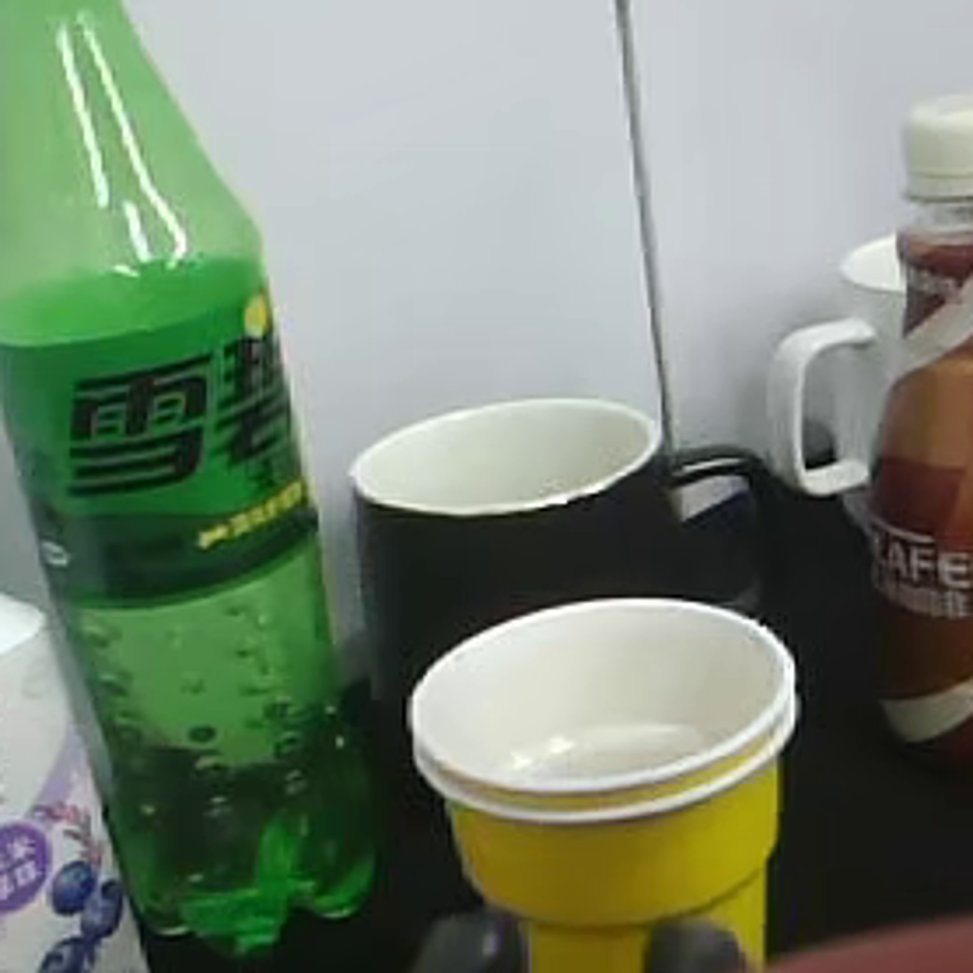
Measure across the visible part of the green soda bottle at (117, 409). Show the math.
Actual span ≈ 5.8 cm
Edge pixels: (7, 432), (282, 376)
Span in pixels = √((282 − 7)² + (432 − 376)²) = 281 px
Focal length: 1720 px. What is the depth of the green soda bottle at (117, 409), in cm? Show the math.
Depth = focal length × actual span / span in pixels = 1720 × 5.8 / 281 = 35.5 cm
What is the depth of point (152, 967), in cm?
40.0
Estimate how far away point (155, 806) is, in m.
0.387
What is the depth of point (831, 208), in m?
0.636
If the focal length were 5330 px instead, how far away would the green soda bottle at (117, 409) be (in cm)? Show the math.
Depth = focal length × actual span / span in pixels = 5330 × 5.8 / 281 = 110.0 cm
